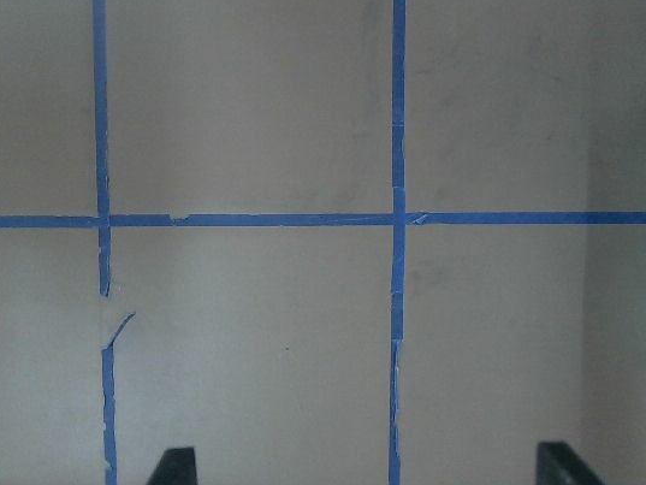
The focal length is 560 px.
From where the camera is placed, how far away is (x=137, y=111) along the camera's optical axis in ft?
1.518

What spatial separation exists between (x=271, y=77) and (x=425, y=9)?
0.137 meters

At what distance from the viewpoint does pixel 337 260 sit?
0.473 meters

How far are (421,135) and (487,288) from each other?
14.1 centimetres

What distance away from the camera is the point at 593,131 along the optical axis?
1.529ft

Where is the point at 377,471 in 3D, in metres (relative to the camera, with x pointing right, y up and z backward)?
(0.047, -0.200, -0.486)

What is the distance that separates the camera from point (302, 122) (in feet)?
1.524

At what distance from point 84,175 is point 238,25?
0.177 meters

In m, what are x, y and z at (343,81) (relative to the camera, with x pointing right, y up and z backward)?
(0.017, 0.132, -0.462)

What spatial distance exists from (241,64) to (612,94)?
0.307 meters

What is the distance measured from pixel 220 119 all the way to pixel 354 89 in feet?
0.370

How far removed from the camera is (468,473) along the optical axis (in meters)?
0.487

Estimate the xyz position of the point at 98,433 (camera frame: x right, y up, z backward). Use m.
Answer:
(-0.195, -0.166, -0.481)

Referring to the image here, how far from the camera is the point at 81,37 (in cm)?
45.8

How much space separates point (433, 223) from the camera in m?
0.471

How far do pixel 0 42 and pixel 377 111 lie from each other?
1.026 feet

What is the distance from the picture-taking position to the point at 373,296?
0.475 meters

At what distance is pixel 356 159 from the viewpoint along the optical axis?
0.467 m
